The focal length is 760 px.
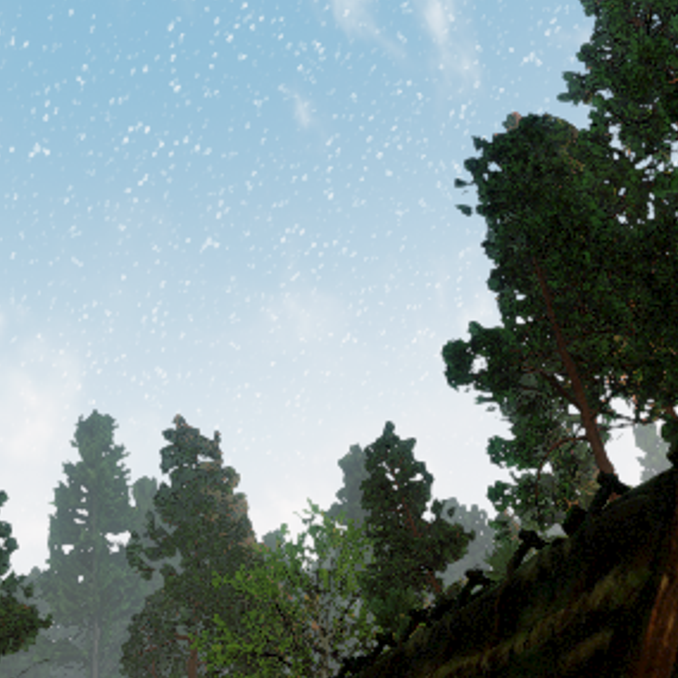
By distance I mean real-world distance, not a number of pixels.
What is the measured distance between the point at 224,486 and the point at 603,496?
252ft

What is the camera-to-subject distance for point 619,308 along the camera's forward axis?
38.0m

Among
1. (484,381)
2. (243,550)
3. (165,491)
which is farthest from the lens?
(165,491)

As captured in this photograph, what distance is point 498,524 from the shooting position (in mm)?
38923

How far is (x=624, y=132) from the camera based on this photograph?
50.6 meters

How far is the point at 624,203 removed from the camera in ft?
182

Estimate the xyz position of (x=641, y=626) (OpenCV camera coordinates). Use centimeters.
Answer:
(268, 252, 634)

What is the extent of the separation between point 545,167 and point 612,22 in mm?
20193

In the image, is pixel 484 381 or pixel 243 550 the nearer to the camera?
pixel 484 381

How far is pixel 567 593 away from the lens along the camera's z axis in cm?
825

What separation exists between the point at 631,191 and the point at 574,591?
53013mm

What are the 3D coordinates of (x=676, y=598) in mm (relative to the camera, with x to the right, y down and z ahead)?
(3074, 2338, 6470)

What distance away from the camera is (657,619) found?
629cm

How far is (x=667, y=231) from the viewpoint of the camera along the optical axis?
35874 millimetres

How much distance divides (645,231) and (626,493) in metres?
30.8

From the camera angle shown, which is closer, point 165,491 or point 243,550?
point 243,550

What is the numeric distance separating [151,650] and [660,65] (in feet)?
234

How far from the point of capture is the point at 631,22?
60.8 meters

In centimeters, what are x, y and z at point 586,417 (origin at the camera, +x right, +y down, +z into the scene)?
(1324, 410, 3856)

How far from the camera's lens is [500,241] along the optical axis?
147 ft

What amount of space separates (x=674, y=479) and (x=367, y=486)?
48.6 meters

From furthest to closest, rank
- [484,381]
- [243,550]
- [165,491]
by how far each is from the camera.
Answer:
[165,491] > [243,550] > [484,381]
